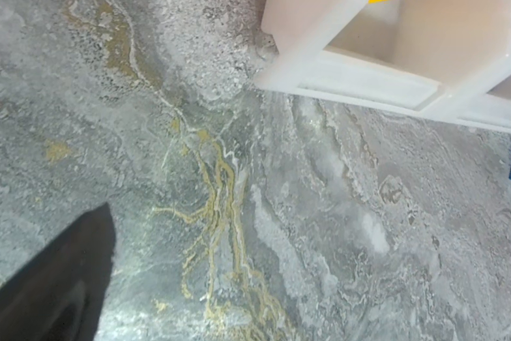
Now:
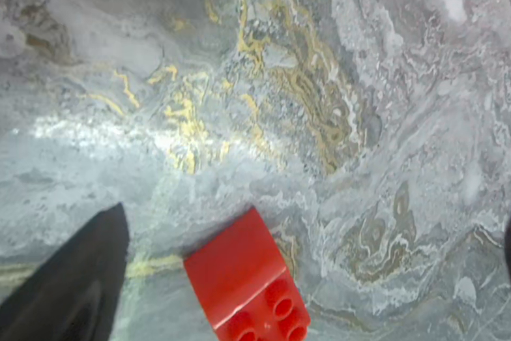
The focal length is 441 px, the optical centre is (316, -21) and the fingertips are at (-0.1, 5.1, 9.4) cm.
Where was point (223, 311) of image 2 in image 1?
out of view
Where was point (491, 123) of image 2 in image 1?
[417, 337]
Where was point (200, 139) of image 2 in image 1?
out of view
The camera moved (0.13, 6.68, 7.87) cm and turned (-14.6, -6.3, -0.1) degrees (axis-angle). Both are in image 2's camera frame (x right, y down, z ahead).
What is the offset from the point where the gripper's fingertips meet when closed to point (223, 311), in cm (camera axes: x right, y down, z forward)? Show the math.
Same point in image 1: out of view, so can't triangulate
Depth ≈ 15.8 cm
Right of the camera ≈ -3.3 cm
Down from the camera ≈ 11.2 cm
Offset = (right, down, depth) − fingertips = (-3.3, 11.2, 15.8) − (-0.1, 5.1, 9.4) = (-3.2, 6.1, 6.4) cm
Would closing now pinch that exact spot? no
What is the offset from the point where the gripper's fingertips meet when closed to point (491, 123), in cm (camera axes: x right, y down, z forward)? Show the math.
Same point in image 1: (417, 337)
Lens distortion: small, but non-square pixels can throw off triangulation
Depth ≈ 25.5 cm
Right of the camera ≈ 10.1 cm
Down from the camera ≈ 7.8 cm
Offset = (right, down, depth) − fingertips = (10.1, 7.8, 25.5) − (-0.1, 5.1, 9.4) = (10.2, 2.7, 16.1) cm
Would closing now pinch that exact spot? no
